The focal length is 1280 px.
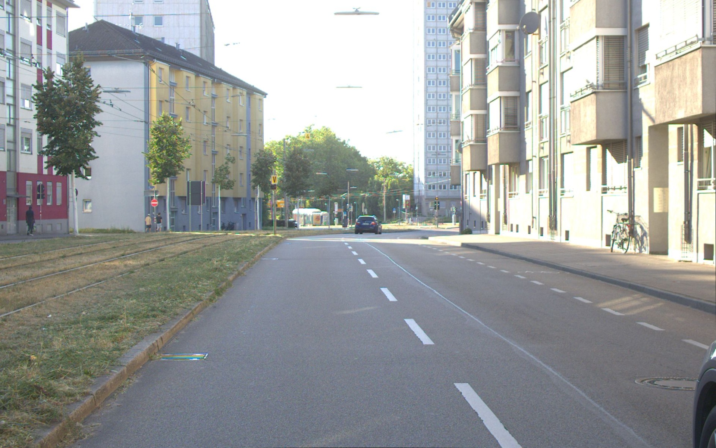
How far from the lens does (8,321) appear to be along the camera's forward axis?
15.6m

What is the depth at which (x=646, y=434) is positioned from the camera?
8353mm

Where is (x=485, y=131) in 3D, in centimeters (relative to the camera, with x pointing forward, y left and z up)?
(6308, -641, 429)

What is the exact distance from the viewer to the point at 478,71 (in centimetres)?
6441

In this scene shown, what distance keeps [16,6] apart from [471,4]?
27.0m

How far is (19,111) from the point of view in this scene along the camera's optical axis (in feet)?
251

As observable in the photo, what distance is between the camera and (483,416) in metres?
9.07

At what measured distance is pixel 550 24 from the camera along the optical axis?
4766 centimetres

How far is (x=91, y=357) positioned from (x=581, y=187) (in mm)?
32488

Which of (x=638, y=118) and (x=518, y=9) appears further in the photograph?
(x=518, y=9)

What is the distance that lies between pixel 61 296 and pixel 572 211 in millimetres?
26208

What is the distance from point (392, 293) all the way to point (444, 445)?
1297 centimetres

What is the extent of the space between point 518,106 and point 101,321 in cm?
3966

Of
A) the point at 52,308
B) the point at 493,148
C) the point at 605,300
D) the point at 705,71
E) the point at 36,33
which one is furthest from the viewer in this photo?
the point at 36,33

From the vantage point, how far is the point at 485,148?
6296cm

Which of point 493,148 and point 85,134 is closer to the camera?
point 85,134

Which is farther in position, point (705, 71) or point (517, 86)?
point (517, 86)

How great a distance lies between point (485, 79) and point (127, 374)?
176ft

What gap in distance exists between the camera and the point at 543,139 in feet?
161

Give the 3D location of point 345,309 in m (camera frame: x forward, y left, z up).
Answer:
(18.08, 0.14, -1.26)

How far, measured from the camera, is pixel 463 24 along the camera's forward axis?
73703mm

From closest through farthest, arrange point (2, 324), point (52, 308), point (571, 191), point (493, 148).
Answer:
point (2, 324) → point (52, 308) → point (571, 191) → point (493, 148)

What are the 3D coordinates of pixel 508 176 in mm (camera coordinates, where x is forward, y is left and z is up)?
(60471, -7246, 2016)
